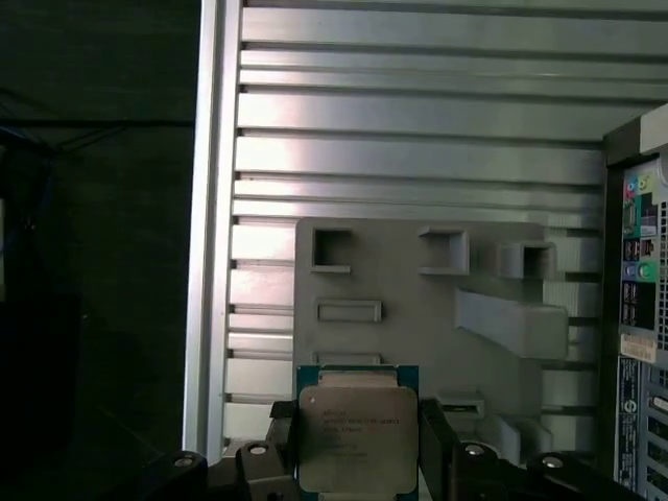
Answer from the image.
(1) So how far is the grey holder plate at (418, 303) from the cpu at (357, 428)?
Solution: Roughly 0.7 ft.
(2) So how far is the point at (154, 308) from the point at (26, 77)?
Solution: Roughly 2.6 ft.
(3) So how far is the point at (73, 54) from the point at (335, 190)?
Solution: Roughly 4.2 ft.
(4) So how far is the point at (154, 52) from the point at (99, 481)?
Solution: Roughly 4.2 ft.
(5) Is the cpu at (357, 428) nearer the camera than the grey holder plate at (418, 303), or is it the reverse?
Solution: The cpu.
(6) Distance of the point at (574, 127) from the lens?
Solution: I'd estimate 1.2 ft.
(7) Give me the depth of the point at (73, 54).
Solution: The point at (73, 54) sits about 4.1 ft away.
